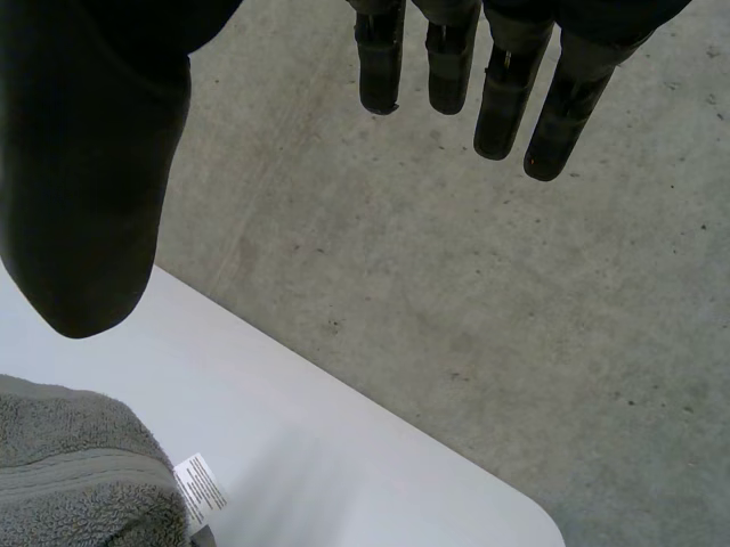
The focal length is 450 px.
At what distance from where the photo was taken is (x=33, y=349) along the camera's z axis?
0.475 m

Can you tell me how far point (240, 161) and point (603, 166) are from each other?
0.534 meters

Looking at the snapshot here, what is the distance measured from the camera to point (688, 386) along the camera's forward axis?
627mm

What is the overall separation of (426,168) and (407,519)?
46.9 cm

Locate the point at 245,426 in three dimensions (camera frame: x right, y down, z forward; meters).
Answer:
(-0.140, 0.191, 0.546)

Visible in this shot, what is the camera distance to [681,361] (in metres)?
0.624

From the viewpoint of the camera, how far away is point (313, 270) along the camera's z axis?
71.3 cm

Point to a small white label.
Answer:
[202,490]

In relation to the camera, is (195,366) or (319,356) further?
(319,356)

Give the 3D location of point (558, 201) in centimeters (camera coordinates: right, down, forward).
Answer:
(27.6, -9.6, 62.8)

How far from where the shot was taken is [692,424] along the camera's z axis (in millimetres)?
632

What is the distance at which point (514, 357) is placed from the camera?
670 millimetres

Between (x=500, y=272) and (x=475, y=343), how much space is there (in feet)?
0.373

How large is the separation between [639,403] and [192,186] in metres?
0.759

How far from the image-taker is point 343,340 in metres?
0.719

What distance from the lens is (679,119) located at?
1.918 feet
